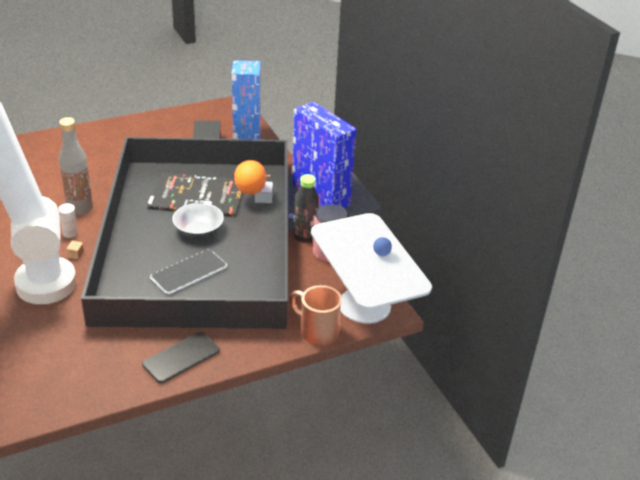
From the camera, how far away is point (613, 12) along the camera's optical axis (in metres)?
4.184

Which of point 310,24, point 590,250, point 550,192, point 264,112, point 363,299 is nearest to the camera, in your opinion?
point 363,299

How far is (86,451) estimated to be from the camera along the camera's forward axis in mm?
2288

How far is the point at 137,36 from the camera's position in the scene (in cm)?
421.2

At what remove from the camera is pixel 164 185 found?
7.045ft

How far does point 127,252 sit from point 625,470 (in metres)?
1.391

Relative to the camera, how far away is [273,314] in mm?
1765

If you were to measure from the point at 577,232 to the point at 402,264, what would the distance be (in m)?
1.558

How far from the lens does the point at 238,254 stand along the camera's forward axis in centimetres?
196.6

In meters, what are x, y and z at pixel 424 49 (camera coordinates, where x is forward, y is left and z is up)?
(2.158, -0.253, 0.462)

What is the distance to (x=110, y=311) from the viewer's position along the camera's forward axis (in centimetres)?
174.8

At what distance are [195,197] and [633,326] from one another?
1.464m

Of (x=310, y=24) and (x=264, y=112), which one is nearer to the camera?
(x=264, y=112)

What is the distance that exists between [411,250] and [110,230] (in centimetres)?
86.9

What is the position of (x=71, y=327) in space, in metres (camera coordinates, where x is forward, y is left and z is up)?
(1.767, 0.493, -0.174)

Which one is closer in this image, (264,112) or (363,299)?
(363,299)

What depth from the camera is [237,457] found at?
2.293 metres
